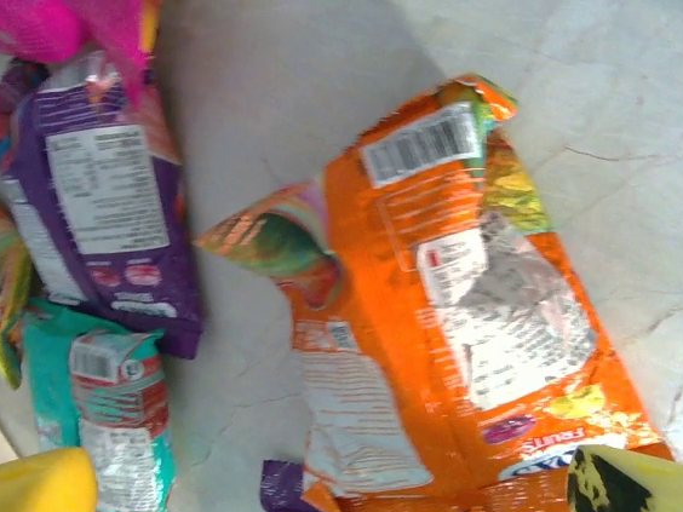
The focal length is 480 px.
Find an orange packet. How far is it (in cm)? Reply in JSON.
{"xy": [449, 315], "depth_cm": 14.2}
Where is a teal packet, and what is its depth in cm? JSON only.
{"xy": [110, 425], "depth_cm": 26.4}
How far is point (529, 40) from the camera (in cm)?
15.9
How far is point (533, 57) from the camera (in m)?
0.16
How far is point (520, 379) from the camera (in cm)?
14.7
